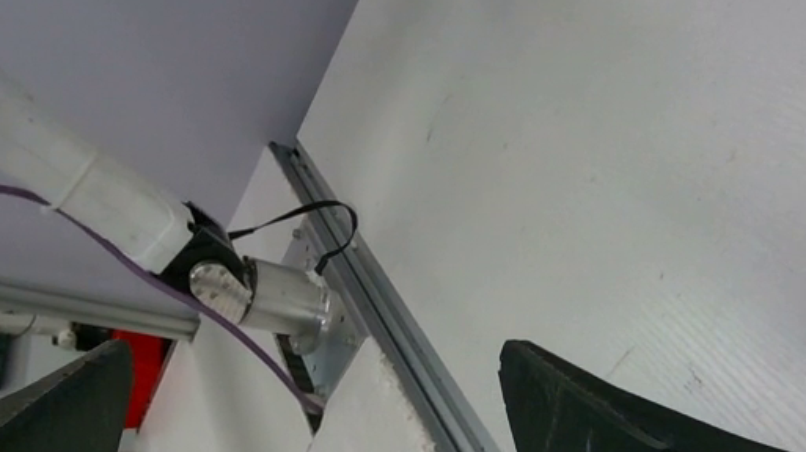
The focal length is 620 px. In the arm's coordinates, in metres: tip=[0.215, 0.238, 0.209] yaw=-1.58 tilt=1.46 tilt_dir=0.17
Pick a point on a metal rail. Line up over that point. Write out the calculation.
Metal rail: at (415, 338)
Going straight down, the gripper lands at: (784, 445)
Error right in the picture ≈ -0.222 m
Error up in the picture ≈ 0.126 m
Picture right, in the arm's axes = (cos(yaw), sin(yaw)) = (cos(-1.58), sin(-1.58)) = (-0.009, -1.000)
Picture up, in the arm's axes = (-sin(yaw), cos(yaw)) = (1.000, -0.009)
Move = error right * picture right + error up * picture up = -0.222 * (-0.009, -1.000) + 0.126 * (1.000, -0.009) = (0.128, 0.221) m
Target = tip + move = (0.215, 0.238) + (0.128, 0.221) = (0.343, 0.459) m
Distance to move = sqrt(0.128^2 + 0.221^2) = 0.255 m
Lined up already (within 0.02 m)? 0.255 >= 0.02, so no
